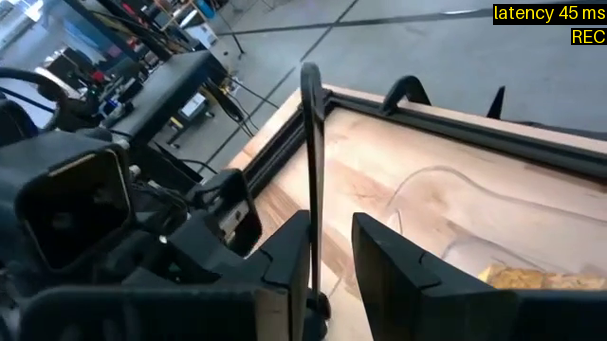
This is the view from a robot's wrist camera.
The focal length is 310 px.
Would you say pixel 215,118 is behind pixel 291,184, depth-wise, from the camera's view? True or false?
True.
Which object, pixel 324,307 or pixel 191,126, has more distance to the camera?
Pixel 191,126.
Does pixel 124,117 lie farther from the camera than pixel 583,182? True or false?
True.
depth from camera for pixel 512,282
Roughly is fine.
About 23 centimetres.
